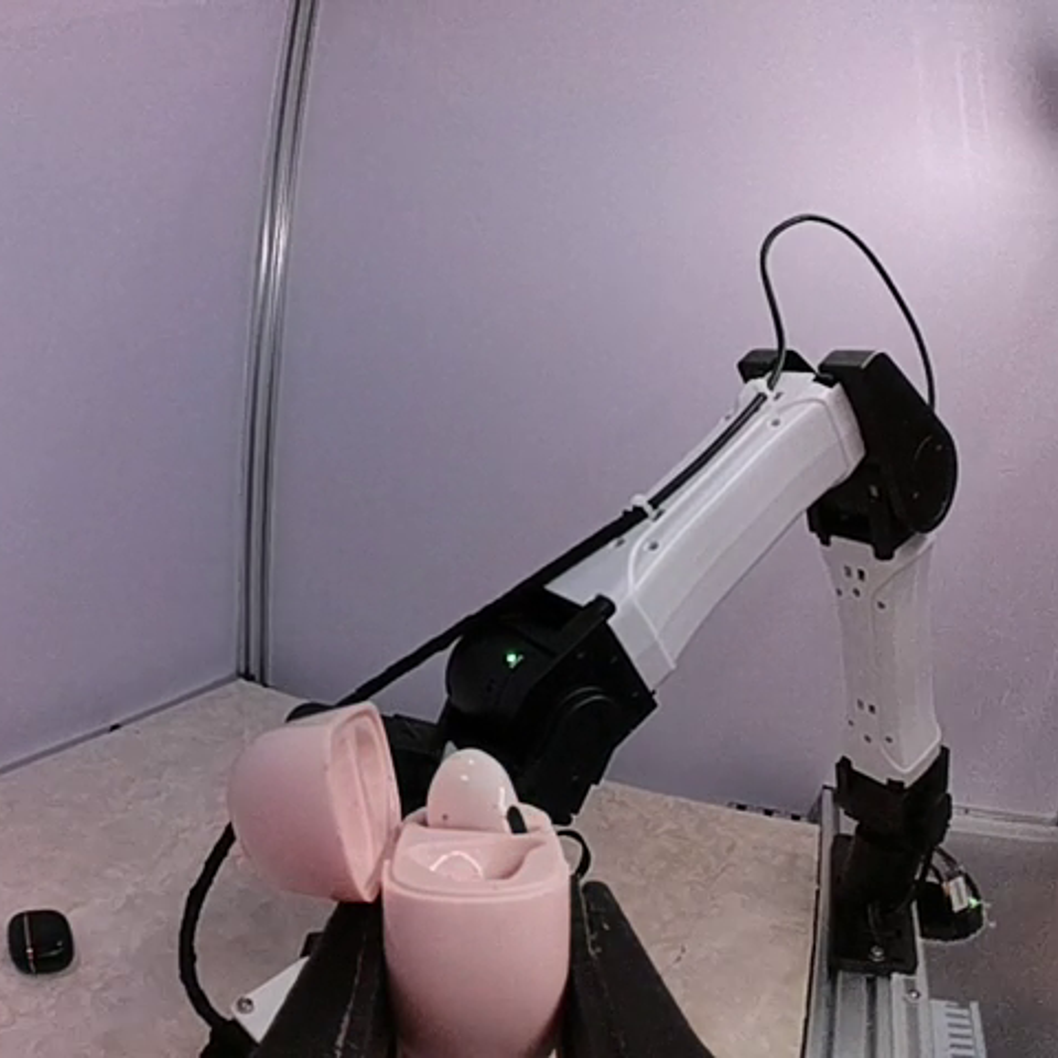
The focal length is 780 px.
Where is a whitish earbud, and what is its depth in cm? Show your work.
Location: (472, 792)
Edges: (431, 787), (514, 792)
Apparent size = sqrt((514 - 431)^2 + (792 - 787)^2) = 83 px
Real size: about 1.1 cm
Depth = focal length * real size / apparent size = 780 * 1.1 / 83 = 10.3 cm
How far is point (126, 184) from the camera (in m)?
0.715
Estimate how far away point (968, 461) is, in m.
0.649
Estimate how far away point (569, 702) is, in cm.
30.1
